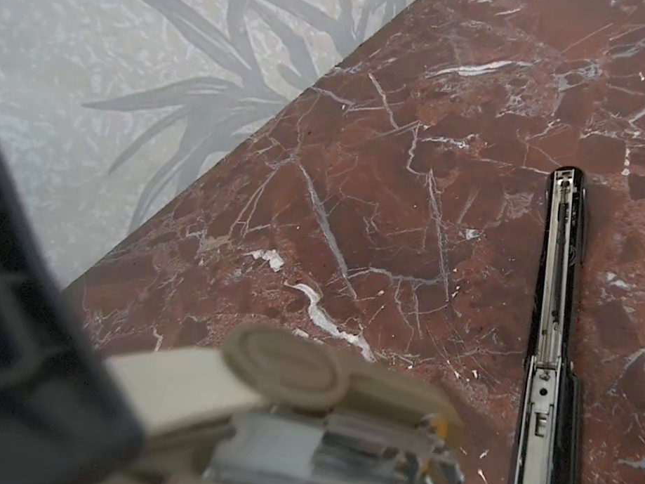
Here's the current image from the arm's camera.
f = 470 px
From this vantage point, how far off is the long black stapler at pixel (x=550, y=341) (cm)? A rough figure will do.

From the lens, the long black stapler at pixel (x=550, y=341) is about 23 cm away.

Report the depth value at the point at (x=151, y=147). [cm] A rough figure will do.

Measured from the camera, the point at (x=151, y=147) is 66 cm away.

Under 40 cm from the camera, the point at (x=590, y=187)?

yes

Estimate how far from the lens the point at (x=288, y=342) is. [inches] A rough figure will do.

Along the camera's viewing axis, the point at (x=288, y=342) is 3 in out.

